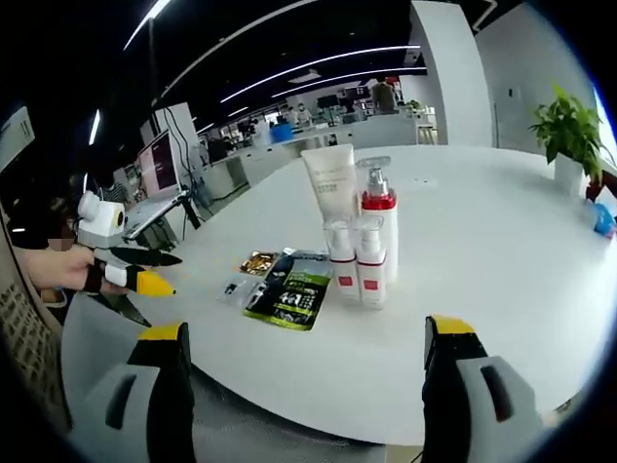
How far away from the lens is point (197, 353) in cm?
22.8

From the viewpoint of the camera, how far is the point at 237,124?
4761mm

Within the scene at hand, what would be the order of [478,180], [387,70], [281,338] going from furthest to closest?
[387,70], [478,180], [281,338]

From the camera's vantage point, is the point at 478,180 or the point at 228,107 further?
the point at 228,107

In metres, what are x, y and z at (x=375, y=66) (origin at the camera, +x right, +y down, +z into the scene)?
(1.767, -4.294, 3.847)

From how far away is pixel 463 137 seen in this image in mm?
1826

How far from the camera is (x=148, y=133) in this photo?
322.2 cm

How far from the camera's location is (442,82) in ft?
5.054

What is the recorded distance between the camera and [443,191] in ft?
1.451

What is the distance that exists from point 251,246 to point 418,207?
1.269ft

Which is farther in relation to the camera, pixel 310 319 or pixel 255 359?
pixel 310 319

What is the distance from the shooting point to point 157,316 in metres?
0.308

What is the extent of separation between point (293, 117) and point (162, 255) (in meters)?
5.625

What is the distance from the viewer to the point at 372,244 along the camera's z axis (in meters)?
0.186

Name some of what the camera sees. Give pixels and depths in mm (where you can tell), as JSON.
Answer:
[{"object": "small clear packet", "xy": [235, 287]}, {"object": "red-collared pump bottle", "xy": [378, 220], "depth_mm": 186}, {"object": "round white table", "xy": [503, 281]}, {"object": "white tube", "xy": [332, 188], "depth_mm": 231}, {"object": "gold sachet", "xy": [257, 262], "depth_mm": 390}, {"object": "potted plant", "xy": [571, 125]}]

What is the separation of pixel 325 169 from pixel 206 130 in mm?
5907

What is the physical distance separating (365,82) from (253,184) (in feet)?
13.500

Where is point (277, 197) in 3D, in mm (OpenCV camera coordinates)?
(-107, -117, 691)
